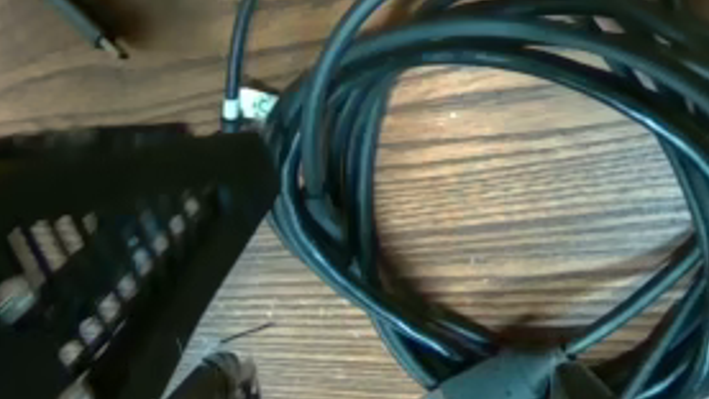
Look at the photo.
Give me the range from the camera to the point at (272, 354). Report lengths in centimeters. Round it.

28 centimeters.

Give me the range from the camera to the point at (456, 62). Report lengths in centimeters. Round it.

17 centimeters.

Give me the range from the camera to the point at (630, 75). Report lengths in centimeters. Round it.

16 centimeters.

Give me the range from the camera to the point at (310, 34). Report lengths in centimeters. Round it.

21 centimeters.

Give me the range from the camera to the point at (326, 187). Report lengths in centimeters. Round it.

21 centimeters.

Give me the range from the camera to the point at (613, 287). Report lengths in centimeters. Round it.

20 centimeters.

